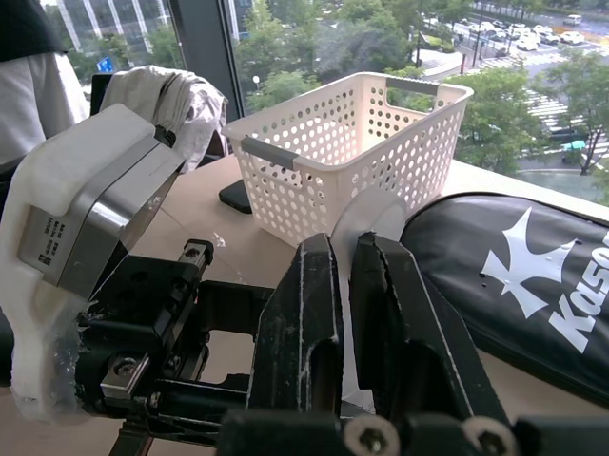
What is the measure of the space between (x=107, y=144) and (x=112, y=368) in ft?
0.228

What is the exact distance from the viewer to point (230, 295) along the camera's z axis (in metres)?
0.164

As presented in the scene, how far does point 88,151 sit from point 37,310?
0.050 m

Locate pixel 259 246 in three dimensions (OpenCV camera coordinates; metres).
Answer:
(-0.044, 0.021, 0.410)

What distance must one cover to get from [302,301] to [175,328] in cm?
8.8

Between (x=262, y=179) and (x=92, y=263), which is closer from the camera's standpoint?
(x=92, y=263)

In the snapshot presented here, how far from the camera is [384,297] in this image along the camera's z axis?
7.0 centimetres

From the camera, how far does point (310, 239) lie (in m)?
0.086

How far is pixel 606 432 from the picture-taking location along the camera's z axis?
48 mm

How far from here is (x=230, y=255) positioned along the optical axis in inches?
15.80

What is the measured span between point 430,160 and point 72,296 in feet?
1.214

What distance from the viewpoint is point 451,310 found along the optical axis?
2.61 inches

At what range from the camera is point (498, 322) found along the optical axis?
0.971ft

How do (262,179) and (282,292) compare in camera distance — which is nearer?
(282,292)

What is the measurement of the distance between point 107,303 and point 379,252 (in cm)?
9.6

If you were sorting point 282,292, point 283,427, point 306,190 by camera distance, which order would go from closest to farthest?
point 283,427 < point 282,292 < point 306,190

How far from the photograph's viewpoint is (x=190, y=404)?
122 millimetres

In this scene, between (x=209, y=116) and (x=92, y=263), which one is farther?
(x=209, y=116)

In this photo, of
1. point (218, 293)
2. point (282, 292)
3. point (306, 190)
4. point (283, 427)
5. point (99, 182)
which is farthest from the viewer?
point (306, 190)

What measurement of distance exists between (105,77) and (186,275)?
0.949 metres

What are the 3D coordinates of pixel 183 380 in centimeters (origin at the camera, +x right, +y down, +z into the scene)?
(-4.0, 5.3, 12.8)

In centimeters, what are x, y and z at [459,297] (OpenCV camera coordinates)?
(13.7, 6.0, 32.0)

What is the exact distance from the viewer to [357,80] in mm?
490
